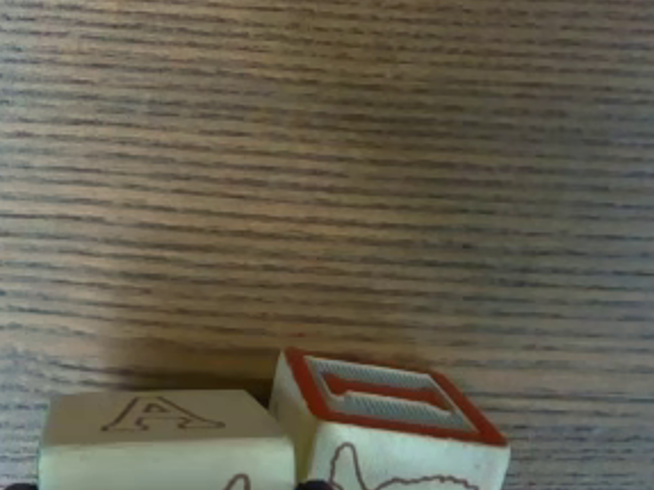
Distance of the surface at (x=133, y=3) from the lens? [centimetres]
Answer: 11.5cm.
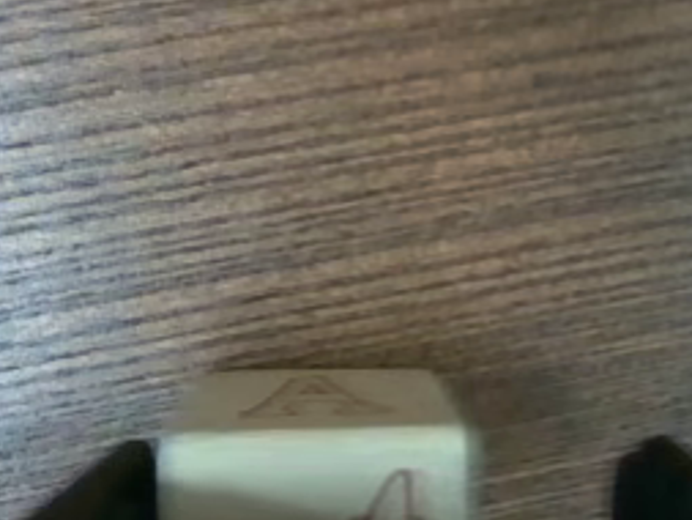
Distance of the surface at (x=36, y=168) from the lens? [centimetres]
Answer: 11.4cm.
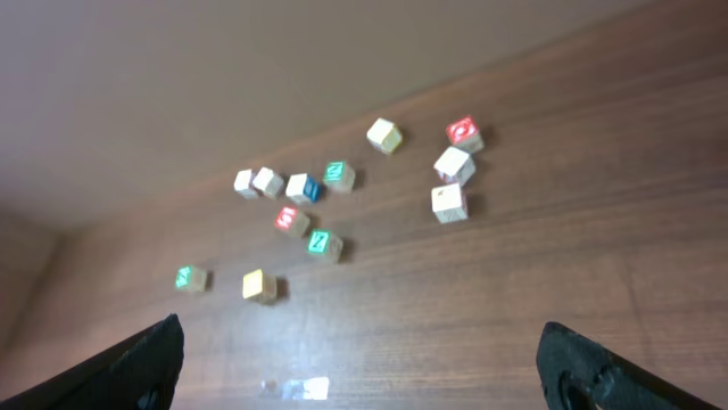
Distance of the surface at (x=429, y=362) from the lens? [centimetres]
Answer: 34.6cm.
